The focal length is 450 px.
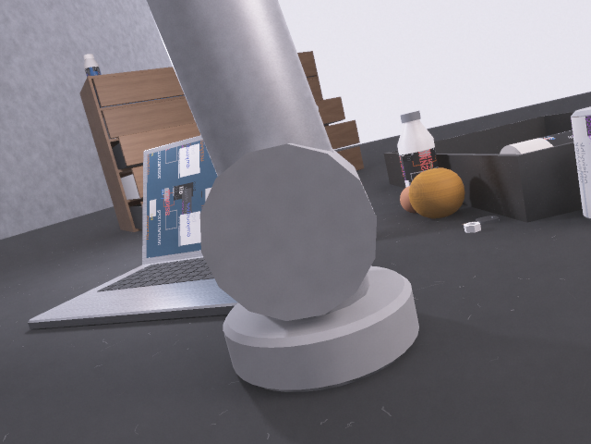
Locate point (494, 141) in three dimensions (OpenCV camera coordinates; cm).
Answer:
(47.7, -19.4, 108.0)

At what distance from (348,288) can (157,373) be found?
0.566 ft

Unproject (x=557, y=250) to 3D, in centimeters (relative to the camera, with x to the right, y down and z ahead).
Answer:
(23.0, 2.5, 39.5)

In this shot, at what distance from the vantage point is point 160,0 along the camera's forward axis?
26.0 cm

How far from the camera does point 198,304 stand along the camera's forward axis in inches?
17.36

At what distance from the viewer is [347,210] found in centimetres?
24.8

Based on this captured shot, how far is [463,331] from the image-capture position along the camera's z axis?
0.954 feet

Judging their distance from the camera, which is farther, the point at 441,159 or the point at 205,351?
the point at 441,159

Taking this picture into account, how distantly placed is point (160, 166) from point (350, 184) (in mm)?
564

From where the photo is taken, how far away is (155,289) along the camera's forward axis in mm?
544

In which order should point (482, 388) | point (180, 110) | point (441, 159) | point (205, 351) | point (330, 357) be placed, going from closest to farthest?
1. point (482, 388)
2. point (330, 357)
3. point (205, 351)
4. point (441, 159)
5. point (180, 110)

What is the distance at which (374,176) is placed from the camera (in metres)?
1.35

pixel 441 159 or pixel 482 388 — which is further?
pixel 441 159

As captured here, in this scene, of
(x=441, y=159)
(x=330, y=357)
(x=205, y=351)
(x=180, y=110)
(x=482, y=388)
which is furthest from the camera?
(x=180, y=110)

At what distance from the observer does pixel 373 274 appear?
0.34 metres

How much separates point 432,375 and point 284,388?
8.4 cm

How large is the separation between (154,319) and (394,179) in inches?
28.07

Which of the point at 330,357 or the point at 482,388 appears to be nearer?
the point at 482,388

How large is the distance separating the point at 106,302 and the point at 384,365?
15.34 inches

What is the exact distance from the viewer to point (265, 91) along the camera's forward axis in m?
0.26

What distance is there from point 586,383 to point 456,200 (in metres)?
0.40

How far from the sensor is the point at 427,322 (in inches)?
12.43

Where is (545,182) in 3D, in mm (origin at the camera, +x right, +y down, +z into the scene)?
(274, -43, 494)
